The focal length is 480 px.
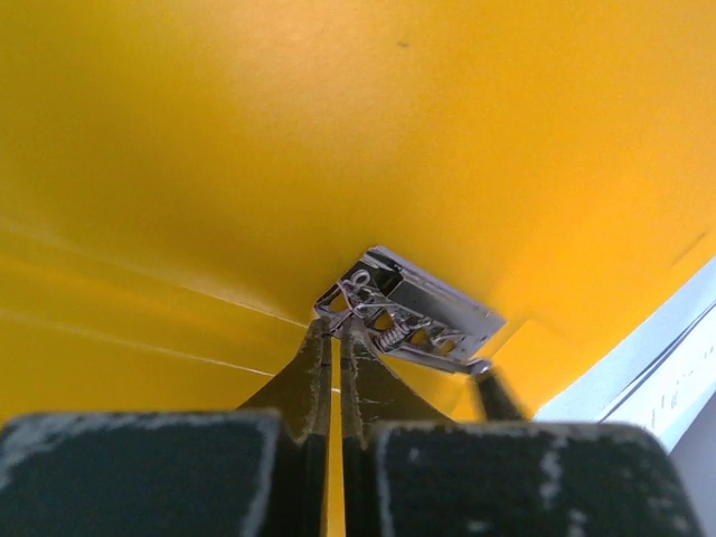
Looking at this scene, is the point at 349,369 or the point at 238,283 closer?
the point at 349,369

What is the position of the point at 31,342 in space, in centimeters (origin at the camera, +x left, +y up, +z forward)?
(7.9, -1.8, 11.3)

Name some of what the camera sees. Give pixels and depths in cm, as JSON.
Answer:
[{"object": "metal clip", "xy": [413, 313], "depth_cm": 16.8}]

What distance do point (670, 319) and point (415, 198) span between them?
31.0 cm

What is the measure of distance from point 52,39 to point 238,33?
0.117 ft

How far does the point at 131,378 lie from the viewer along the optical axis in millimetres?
129

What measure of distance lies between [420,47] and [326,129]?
0.03 meters

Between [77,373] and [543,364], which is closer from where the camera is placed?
[77,373]

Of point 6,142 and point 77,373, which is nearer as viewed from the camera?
point 6,142

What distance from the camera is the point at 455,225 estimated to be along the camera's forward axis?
0.533ft

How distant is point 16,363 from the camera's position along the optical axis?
11.2cm

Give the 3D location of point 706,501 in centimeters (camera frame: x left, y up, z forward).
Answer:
(-46.2, -30.9, 64.6)

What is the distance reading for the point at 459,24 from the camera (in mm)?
123

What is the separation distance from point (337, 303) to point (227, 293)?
1.38 inches

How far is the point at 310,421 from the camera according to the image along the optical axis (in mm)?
74

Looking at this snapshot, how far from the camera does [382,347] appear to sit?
0.549 feet

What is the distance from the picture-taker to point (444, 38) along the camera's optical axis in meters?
0.12

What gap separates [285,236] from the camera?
0.442 feet
